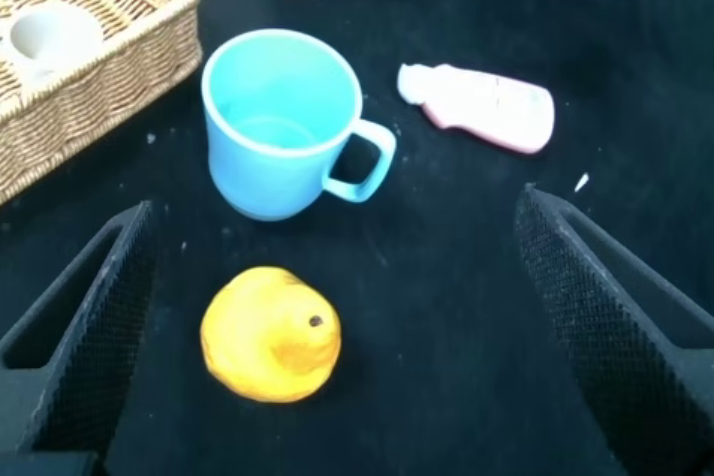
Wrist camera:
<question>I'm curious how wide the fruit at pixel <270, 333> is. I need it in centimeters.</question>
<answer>7.0cm</answer>
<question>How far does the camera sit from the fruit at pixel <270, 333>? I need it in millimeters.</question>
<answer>220mm</answer>
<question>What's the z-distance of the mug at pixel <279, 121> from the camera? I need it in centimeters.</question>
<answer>31.5cm</answer>
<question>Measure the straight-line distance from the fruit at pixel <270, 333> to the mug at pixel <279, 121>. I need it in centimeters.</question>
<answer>15.0cm</answer>
